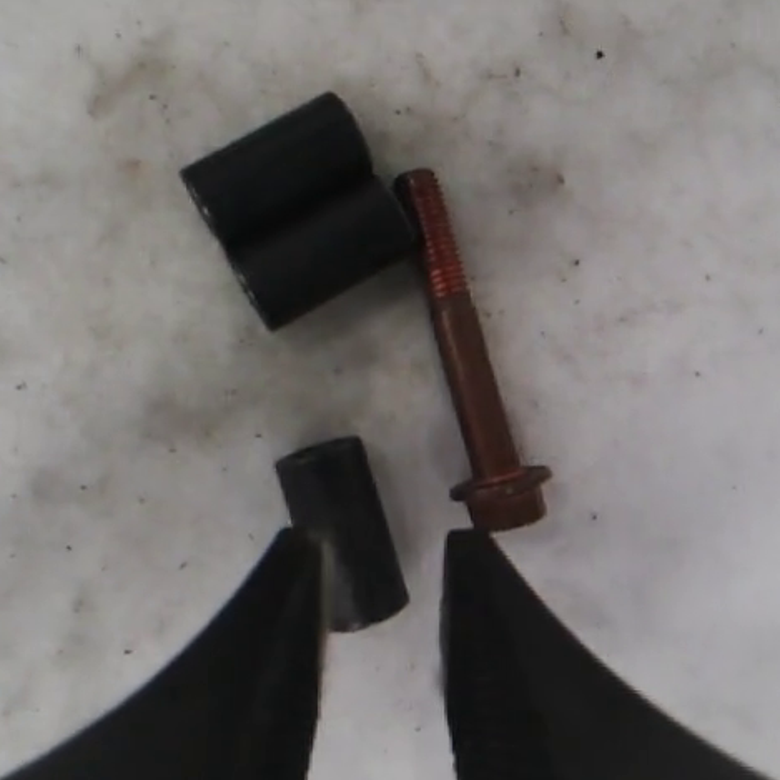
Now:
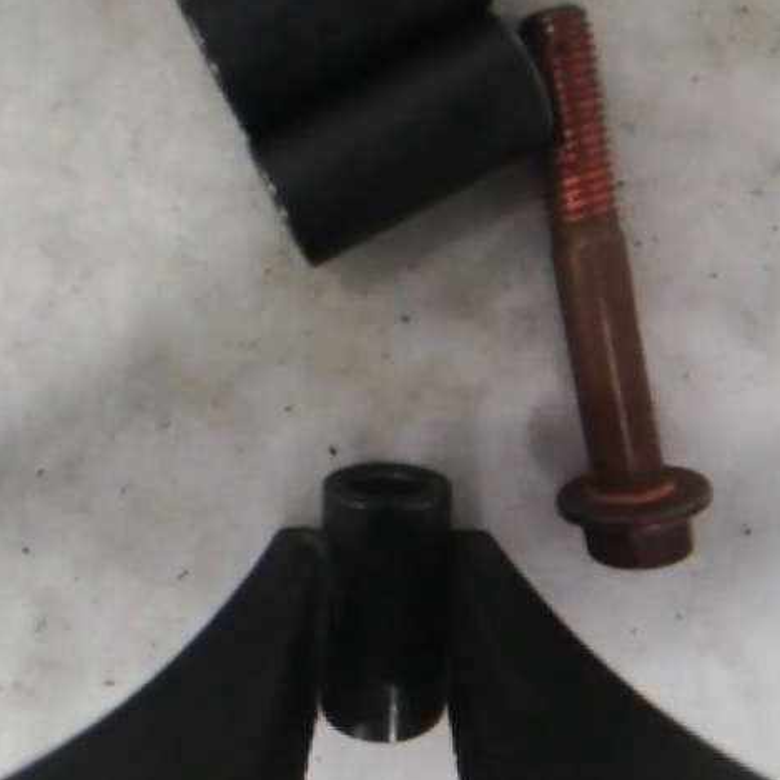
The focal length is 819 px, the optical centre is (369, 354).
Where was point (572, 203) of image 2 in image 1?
[438, 286]
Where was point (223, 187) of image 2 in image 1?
[210, 286]
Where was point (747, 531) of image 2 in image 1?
[593, 517]
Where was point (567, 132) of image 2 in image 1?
[428, 243]
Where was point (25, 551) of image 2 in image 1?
[68, 549]
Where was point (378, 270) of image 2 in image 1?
[315, 337]
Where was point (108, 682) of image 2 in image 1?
[127, 651]
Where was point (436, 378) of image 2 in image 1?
[359, 411]
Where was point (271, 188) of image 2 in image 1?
[243, 280]
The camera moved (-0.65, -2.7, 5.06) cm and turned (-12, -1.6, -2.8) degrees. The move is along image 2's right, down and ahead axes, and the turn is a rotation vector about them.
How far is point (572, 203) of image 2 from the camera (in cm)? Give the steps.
Same point in image 1: (438, 286)
Lens distortion: small
Corrected for the turn = (438, 286) rotated by (12, 1.6, 2.8) degrees = (472, 111)
Shift in x = 472 - 572 = -100 px
Pixels from centre = 472 - 369 = 103 px
Depth = (focal length * move right - pixels from centre * move ahead) / shift = (819 * (-0.65) - 103 * 5.06) / (-100) = (-532.35 - 521.18) / (-100) = -1053.53 / (-100) = 10.5 cm
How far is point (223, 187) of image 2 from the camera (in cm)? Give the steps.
Same point in image 1: (210, 286)
Lens distortion: small
Corrected for the turn = (210, 286) rotated by (12, 1.6, 2.8) degrees = (236, 101)
Shift in y = 101 - 187 = -86 px
Pixels from centre = 101 - 354 = -253 px
Depth = (focal length * move down - pixels from centre * move ahead) / shift = (819 * (-2.7) - (-253) * 5.06) / (-86) = (-2211.3 - (-1280.18)) / (-86) = -931.12 / (-86) = 10.8 cm
